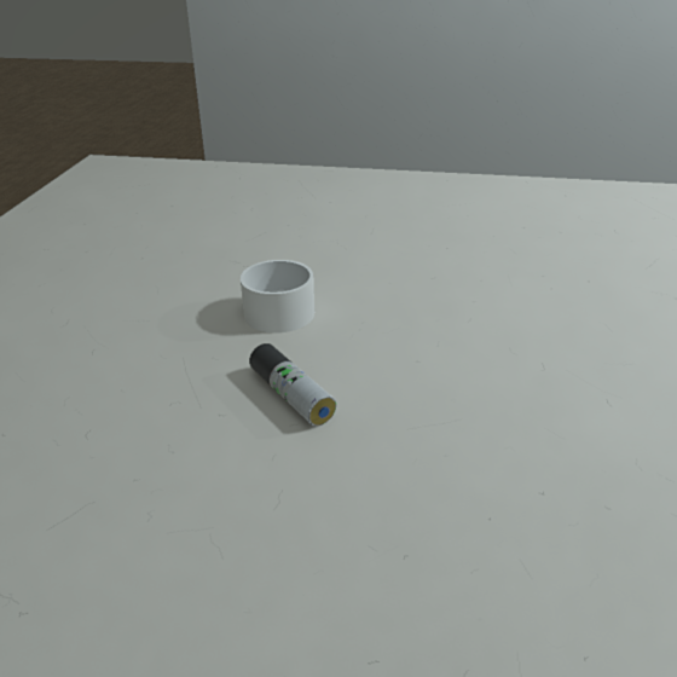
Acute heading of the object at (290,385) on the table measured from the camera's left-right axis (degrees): 55°
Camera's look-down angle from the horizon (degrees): 33°
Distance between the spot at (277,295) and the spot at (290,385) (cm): 6 cm
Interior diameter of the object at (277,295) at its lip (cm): 3 cm
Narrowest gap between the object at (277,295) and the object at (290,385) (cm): 3 cm
